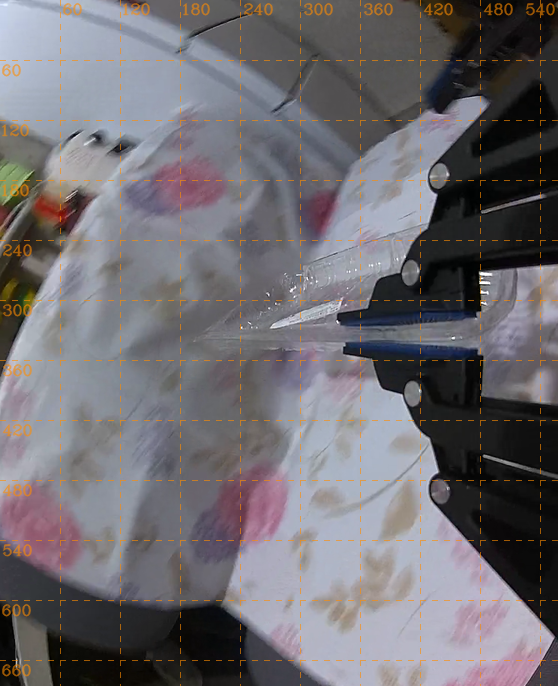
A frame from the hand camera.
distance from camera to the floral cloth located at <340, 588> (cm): 22
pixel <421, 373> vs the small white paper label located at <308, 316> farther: small white paper label located at <308, 316>
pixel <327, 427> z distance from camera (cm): 31
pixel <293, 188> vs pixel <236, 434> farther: pixel <293, 188>
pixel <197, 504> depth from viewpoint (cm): 31
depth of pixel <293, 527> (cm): 30
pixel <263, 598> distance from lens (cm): 27
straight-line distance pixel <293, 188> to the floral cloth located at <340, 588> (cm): 56
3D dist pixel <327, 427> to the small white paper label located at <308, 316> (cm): 18
